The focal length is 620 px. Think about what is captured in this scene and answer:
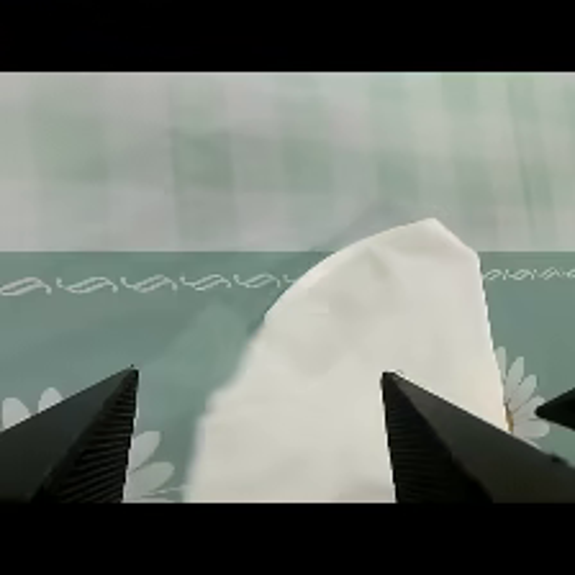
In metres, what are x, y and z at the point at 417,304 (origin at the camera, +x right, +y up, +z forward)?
(0.107, -0.005, 0.443)

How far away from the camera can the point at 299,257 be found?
399mm

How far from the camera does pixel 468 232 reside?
18.89 inches

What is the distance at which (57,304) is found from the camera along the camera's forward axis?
31.9 centimetres

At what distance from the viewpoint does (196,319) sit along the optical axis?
356 millimetres

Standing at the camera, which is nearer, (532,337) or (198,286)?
(198,286)

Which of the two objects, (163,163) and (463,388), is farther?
(463,388)

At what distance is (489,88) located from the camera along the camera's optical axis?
51.5 centimetres

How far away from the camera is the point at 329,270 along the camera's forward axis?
409mm

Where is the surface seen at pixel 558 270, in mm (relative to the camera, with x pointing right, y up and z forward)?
(249, 23, 527)

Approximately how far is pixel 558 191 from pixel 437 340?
207 millimetres

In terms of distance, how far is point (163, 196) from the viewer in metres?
0.36

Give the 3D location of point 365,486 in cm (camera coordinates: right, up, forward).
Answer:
(6.3, -12.1, 39.4)

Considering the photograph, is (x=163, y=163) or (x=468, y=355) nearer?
(x=163, y=163)

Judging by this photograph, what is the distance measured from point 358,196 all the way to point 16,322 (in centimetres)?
24.0

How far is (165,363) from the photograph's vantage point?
0.34 metres

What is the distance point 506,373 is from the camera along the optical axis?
0.48 m

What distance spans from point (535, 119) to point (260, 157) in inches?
11.30

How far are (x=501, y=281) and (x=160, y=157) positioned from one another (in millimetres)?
289

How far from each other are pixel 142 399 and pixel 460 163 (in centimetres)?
31.3

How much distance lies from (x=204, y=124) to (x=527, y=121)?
31.0cm
